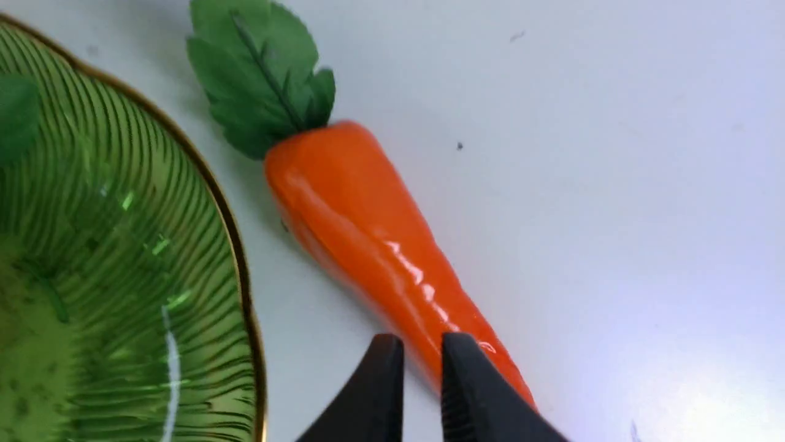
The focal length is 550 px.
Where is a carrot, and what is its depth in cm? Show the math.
Position in the image: (352, 218)
Endpoints: (300, 243), (401, 179)
Size in the image = √((401 - 300)² + (243 - 179)²) = 120 px
Actual size ≈ 4.1 cm
Distance = focal length · actual size / size in the image = 550 · 4.1 / 120 = 18.8 cm
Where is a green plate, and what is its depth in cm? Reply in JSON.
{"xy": [132, 363], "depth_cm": 19.0}
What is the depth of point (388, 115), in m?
0.22
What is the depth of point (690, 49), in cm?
23.6
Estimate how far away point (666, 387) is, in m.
0.22
